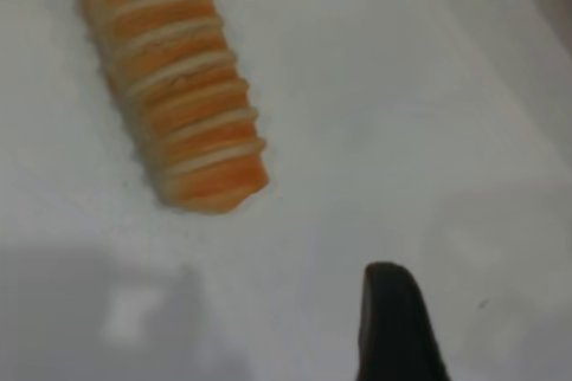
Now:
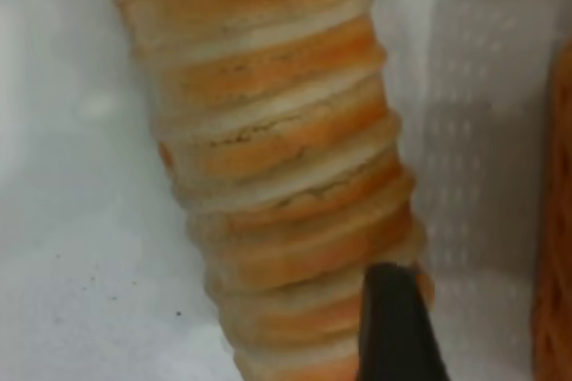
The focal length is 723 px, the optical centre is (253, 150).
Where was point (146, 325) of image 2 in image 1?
[120, 188]
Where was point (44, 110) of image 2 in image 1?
[63, 78]
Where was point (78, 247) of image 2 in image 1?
[82, 146]
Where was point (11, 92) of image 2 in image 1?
[46, 69]
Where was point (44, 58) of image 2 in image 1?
[62, 53]
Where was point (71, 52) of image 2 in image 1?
[75, 50]
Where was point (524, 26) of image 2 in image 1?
[303, 33]
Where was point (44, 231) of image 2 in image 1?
[64, 138]
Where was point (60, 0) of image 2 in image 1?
[70, 26]
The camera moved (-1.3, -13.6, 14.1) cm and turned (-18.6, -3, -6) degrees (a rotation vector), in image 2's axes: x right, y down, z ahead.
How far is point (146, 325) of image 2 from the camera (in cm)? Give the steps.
Same point in image 1: (120, 188)
Lens distortion: small
With the camera's turn undone = (120, 188) rotated by (18.6, 3, 6) degrees = (164, -64)
Disparity in y = -64 − 325 = -389 px
Pixels from centre = -64 − 150 = -214 px
Depth = (focal length × move down − pixels from centre × move ahead) / disparity = (723 × (-13.6) − (-214) × 14.1) / (-389) = (-9832.8 − (-3017.4)) / (-389) = -6815.4 / (-389) = 17.5 cm
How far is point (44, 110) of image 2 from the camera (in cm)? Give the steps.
Same point in image 1: (63, 78)
Lens distortion: small
With the camera's turn undone = (63, 78) rotated by (18.6, 3, 6) degrees = (109, -193)
Disparity in y = -193 − 110 = -303 px
Pixels from centre = -193 − 150 = -343 px
Depth = (focal length × move down − pixels from centre × move ahead) / disparity = (723 × (-13.6) − (-343) × 14.1) / (-303) = (-9832.8 − (-4836.3)) / (-303) = -4996.5 / (-303) = 16.5 cm
